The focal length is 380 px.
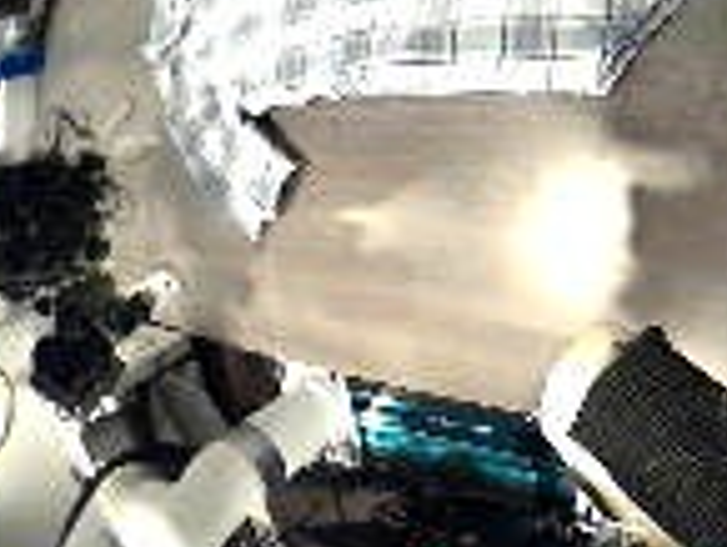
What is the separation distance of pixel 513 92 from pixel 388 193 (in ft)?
0.40

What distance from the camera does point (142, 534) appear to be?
0.31 metres

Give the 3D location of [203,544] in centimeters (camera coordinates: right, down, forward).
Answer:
(-18.5, 25.8, 32.3)

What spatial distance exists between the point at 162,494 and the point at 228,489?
0.07m

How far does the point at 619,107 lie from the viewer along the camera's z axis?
0.20m

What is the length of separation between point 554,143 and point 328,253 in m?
0.21

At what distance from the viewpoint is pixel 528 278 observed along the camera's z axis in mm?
259

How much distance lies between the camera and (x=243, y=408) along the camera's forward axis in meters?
2.01

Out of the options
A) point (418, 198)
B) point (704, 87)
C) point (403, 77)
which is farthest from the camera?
point (418, 198)

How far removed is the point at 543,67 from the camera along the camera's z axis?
0.21m

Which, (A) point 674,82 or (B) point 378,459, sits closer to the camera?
(A) point 674,82

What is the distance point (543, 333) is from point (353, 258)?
0.18m

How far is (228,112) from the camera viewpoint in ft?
1.23

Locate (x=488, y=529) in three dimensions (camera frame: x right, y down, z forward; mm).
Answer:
(153, 333, 400)

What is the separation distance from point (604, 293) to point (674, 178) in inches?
3.59

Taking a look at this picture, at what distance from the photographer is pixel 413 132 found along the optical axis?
0.29 metres

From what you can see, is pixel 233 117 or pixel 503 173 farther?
pixel 233 117

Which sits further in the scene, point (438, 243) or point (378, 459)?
point (378, 459)

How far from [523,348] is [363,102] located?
235 mm

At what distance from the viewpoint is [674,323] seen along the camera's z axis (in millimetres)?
199

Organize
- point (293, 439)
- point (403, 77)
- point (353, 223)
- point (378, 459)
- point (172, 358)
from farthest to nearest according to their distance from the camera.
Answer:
point (172, 358) > point (378, 459) > point (293, 439) > point (353, 223) > point (403, 77)

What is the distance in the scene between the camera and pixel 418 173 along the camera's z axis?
0.970ft

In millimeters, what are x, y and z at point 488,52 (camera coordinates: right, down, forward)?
(71, -149, 233)
